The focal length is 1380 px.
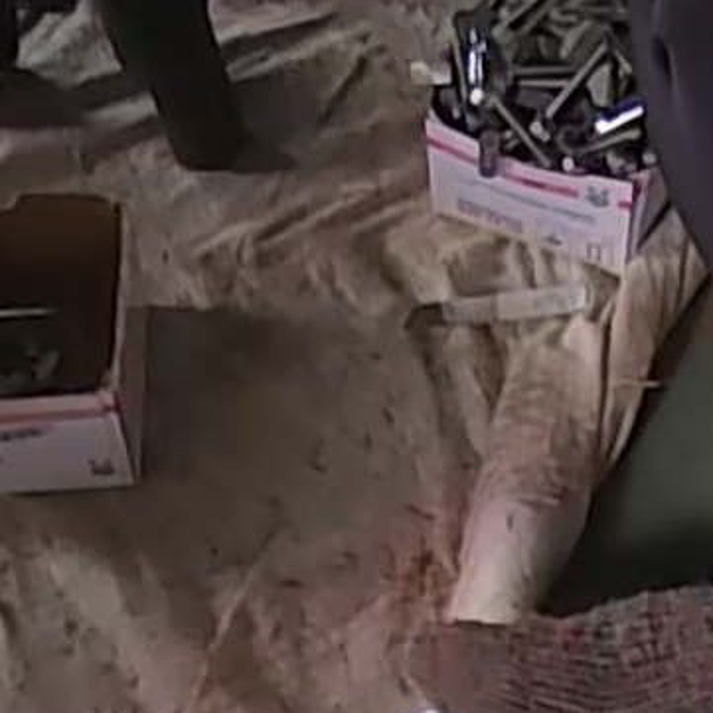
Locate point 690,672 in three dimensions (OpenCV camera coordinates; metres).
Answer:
(0.072, 0.068, 0.297)

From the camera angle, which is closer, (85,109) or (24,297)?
(24,297)

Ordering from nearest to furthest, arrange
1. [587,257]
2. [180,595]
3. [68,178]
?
1. [180,595]
2. [587,257]
3. [68,178]

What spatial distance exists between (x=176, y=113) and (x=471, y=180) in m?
0.212

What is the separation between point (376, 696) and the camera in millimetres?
649

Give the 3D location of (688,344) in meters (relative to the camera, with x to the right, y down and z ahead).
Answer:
(0.176, -0.006, 0.722)

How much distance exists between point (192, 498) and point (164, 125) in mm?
268

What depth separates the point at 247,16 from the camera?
0.950 m

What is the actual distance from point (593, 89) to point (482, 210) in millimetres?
102

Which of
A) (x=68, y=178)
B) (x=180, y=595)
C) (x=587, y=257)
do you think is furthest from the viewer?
(x=68, y=178)

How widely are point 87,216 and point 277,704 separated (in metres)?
0.272

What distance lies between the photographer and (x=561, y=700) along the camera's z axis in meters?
0.302

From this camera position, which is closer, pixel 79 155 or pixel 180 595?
pixel 180 595

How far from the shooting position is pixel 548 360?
2.389 ft

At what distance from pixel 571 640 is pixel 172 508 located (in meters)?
0.440

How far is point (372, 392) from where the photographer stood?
2.454 feet

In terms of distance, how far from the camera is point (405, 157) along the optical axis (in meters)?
0.855

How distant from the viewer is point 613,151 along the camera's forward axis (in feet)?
2.349

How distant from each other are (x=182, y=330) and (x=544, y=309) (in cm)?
20.5

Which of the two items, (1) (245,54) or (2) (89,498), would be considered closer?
(2) (89,498)

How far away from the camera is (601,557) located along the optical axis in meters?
0.678

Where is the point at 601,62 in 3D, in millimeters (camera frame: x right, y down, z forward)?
(130, -157, 721)

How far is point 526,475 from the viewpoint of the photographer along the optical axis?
2.213 feet
